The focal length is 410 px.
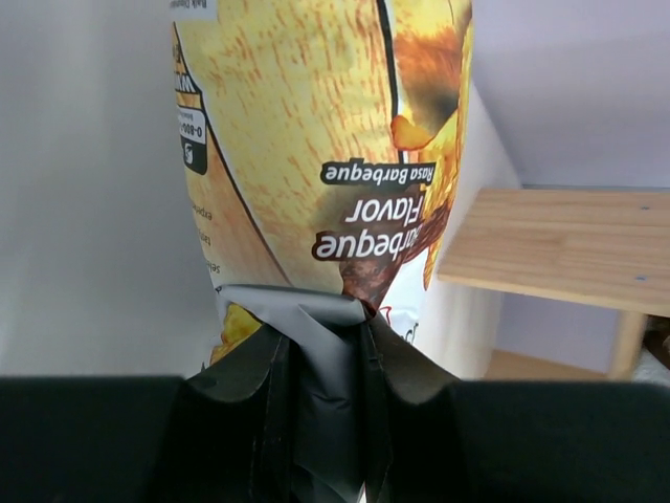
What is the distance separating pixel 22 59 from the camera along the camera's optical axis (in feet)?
0.470

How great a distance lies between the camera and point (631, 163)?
69.2 centimetres

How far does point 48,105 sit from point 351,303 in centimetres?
13.9

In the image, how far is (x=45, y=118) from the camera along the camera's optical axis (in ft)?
0.495

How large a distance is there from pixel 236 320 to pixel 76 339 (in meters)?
0.099

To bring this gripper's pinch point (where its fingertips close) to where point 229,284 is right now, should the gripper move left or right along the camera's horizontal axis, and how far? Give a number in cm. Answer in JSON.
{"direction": "left", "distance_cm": 2.7}

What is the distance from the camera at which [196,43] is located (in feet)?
0.278

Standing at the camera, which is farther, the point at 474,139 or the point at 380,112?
the point at 474,139

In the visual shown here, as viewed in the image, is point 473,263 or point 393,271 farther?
point 473,263

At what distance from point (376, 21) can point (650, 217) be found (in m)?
0.537

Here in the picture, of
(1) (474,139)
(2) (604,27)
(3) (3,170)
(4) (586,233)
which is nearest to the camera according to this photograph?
(3) (3,170)

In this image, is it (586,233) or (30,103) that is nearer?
(30,103)

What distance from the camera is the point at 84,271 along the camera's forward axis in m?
0.168

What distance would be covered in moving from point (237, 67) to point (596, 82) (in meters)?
0.578

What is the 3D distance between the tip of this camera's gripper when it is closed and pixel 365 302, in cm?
4.3

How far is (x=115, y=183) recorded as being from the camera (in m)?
0.175

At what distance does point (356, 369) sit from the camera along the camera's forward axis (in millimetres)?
107

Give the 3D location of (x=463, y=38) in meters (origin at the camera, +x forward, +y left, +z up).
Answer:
(0.094, -0.029, 0.050)

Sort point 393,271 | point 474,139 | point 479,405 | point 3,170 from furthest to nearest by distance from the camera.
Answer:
point 474,139 > point 3,170 > point 393,271 > point 479,405

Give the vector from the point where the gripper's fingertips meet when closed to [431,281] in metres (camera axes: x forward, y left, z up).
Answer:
(0.355, -0.119, -0.013)

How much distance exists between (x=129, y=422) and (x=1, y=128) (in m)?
0.159

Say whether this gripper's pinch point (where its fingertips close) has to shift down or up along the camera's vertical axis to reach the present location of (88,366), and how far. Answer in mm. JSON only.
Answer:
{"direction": "down", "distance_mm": 28}

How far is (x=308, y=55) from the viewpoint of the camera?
0.079m

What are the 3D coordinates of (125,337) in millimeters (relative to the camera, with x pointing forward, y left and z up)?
(185, 97, -38)

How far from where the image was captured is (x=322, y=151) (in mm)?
87

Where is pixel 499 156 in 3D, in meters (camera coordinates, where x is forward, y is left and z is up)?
(0.716, -0.288, 0.174)

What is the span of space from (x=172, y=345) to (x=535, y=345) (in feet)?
2.624
